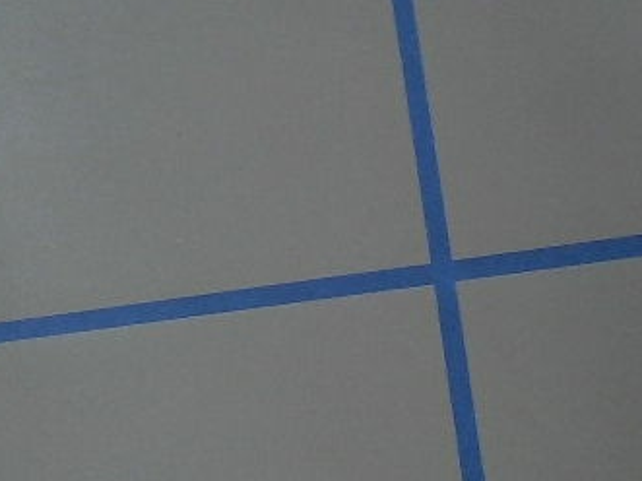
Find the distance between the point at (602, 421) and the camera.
Around 38.9 cm.
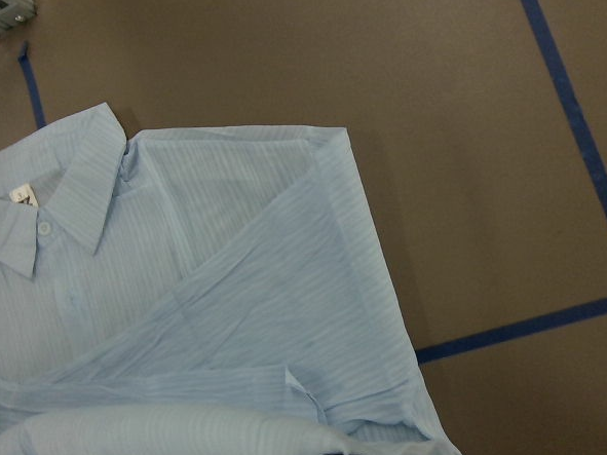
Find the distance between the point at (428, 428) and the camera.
Around 31.3 cm.
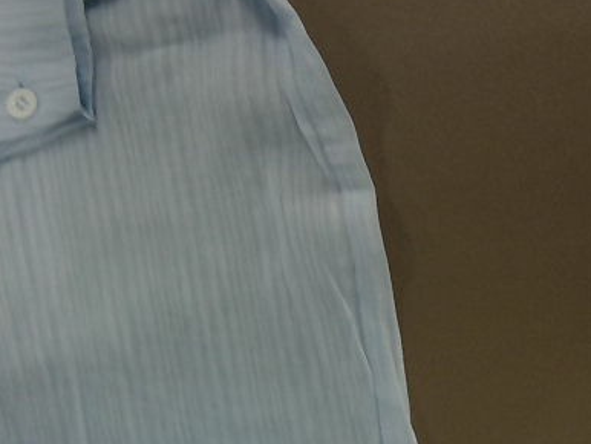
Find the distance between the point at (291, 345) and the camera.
Around 26.8 cm.
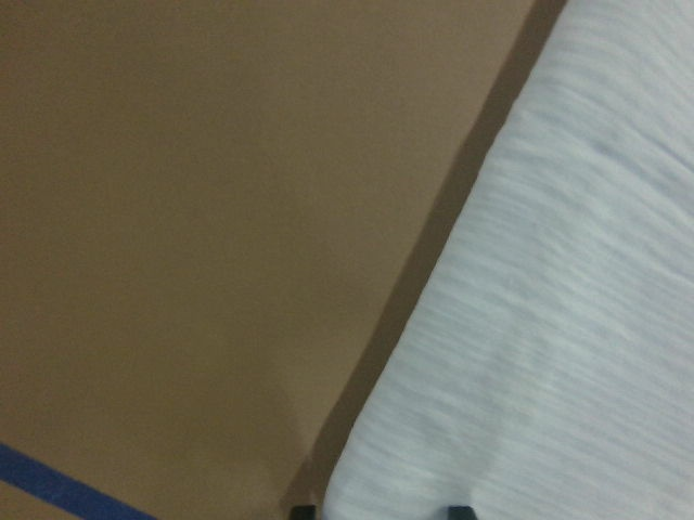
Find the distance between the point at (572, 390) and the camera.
Around 15.4 cm.
